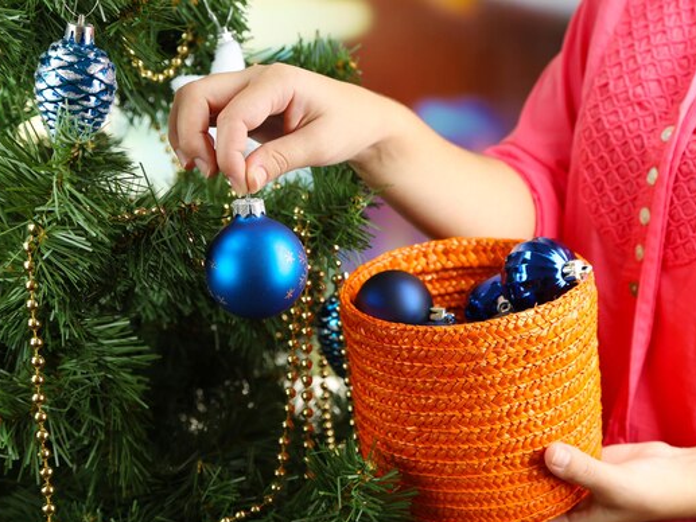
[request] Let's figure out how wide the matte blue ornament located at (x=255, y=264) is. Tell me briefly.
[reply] Roughly 60 millimeters.
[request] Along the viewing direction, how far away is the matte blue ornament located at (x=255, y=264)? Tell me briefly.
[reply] Close to 727 millimeters.
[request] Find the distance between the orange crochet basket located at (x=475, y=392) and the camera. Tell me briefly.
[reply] Somewhere near 753 millimeters.
